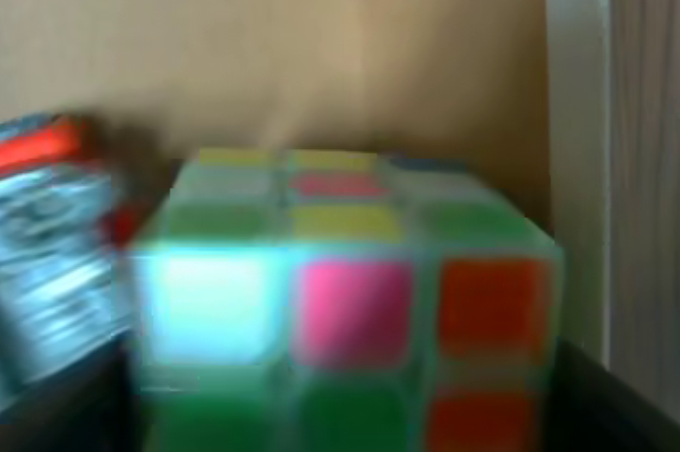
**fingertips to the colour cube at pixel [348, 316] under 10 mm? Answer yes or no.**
no

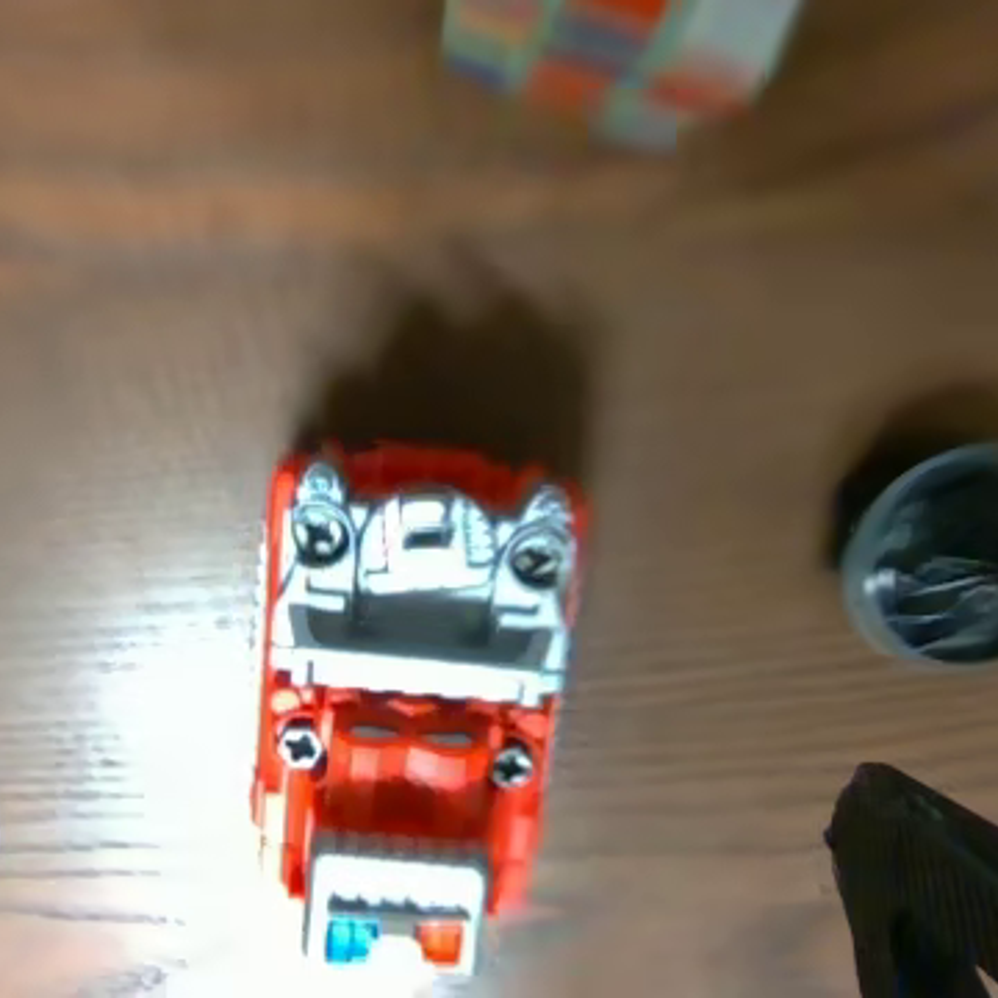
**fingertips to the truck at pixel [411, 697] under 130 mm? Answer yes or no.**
yes

